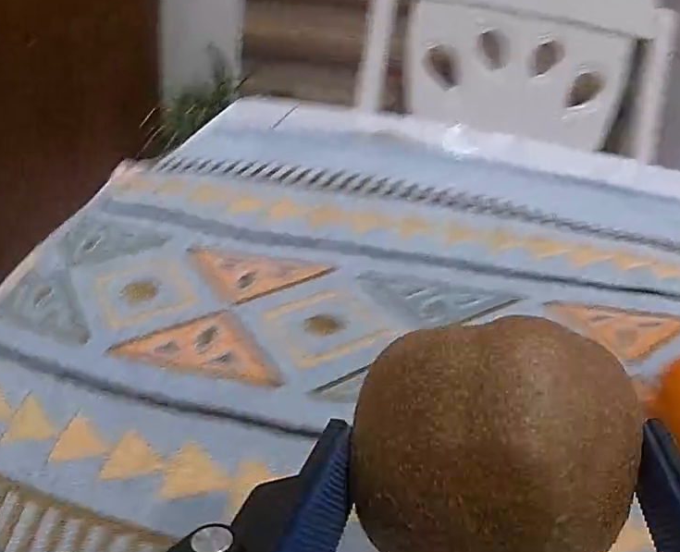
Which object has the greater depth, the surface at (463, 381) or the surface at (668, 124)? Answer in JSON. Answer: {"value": "surface at (668, 124)"}
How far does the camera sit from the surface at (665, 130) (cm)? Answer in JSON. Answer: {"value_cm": 114.3}
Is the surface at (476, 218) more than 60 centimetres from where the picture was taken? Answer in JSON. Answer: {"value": false}
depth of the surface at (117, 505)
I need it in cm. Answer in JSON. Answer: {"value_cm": 18.8}
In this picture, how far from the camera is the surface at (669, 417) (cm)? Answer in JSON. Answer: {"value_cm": 19.9}
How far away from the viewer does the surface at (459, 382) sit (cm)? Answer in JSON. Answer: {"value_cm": 9.1}
